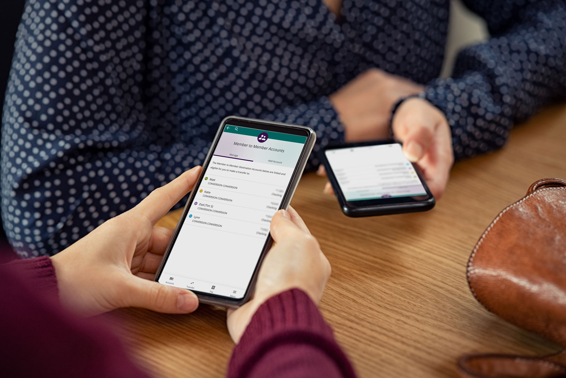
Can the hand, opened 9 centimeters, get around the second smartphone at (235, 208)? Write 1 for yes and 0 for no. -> 1
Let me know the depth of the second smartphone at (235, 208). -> ~47.2 centimeters.
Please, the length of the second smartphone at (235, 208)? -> ~14.3 centimeters.
